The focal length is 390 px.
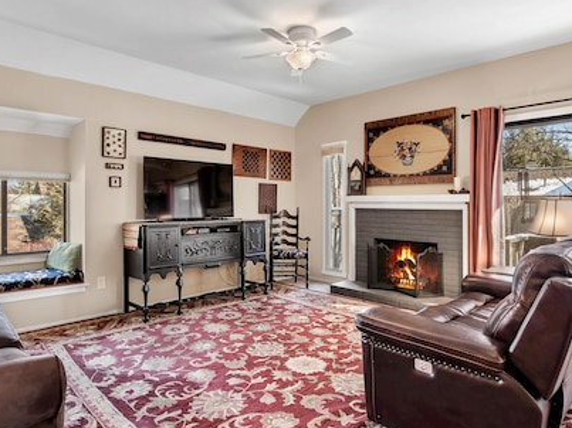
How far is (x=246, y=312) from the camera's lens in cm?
437

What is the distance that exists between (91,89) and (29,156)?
3.15ft

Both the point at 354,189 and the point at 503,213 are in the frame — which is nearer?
the point at 503,213

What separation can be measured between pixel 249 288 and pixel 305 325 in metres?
1.73

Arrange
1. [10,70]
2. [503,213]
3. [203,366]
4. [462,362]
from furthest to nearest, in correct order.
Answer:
[503,213], [10,70], [203,366], [462,362]

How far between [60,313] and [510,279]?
4.09 metres

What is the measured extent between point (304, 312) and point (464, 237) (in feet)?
6.45

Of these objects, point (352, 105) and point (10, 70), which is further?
point (352, 105)

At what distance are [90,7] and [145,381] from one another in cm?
281

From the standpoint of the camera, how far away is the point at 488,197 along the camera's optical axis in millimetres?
4187

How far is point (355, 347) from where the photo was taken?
3322 millimetres

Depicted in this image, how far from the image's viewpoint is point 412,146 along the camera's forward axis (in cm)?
487

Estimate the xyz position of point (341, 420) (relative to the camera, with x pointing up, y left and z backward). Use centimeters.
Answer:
(-114, -30, -224)

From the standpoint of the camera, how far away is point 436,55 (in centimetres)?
404

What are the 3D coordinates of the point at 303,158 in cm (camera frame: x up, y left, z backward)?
(90, -26, -612)

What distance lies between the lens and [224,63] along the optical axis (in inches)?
163

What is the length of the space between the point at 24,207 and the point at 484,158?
16.2 feet

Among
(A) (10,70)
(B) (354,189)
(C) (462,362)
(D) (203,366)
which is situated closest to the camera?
(C) (462,362)

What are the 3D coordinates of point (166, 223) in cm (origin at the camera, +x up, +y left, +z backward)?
(-9, 131, -424)

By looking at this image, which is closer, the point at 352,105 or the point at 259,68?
the point at 259,68

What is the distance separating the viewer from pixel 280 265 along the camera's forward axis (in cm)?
613

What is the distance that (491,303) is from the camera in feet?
9.85

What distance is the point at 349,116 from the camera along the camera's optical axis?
18.1 feet
